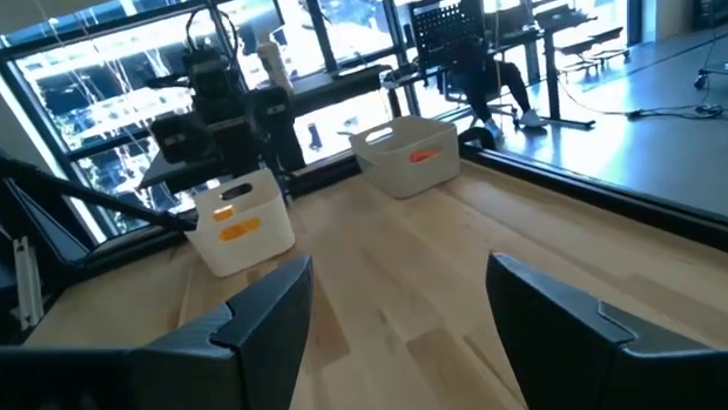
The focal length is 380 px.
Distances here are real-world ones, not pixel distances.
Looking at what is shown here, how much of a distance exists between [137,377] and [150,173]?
116.9 cm

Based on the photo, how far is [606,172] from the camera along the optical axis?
7.300 ft

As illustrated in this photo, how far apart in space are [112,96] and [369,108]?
2.047 meters

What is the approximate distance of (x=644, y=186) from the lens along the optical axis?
1.970 meters

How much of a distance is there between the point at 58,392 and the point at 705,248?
0.443m

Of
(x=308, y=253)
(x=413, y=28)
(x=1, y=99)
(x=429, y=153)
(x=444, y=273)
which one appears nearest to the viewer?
(x=444, y=273)

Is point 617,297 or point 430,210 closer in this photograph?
point 617,297

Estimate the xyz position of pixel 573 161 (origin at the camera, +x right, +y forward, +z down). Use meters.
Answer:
(1.367, 2.453, -0.283)

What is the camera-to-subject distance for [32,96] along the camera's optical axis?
9.361 feet

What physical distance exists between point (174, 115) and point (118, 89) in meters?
3.109

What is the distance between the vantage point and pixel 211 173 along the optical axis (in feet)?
3.375

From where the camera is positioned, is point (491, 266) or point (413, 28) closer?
point (491, 266)

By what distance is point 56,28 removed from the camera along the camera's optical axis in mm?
2743

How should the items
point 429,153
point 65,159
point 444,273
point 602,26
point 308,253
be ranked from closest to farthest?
point 444,273 < point 308,253 < point 429,153 < point 65,159 < point 602,26

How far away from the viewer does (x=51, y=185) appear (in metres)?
0.603

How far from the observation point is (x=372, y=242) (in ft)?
1.652

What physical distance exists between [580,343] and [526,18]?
3004 millimetres

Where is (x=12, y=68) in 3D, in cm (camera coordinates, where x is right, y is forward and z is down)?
(-254.0, 274.6, -98.3)

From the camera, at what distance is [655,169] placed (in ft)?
6.828

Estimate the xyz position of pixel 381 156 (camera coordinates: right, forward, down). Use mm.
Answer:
(26, 582, -74)

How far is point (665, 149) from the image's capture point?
2.245 metres

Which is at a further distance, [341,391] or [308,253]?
[308,253]

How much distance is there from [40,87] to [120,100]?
0.518 metres
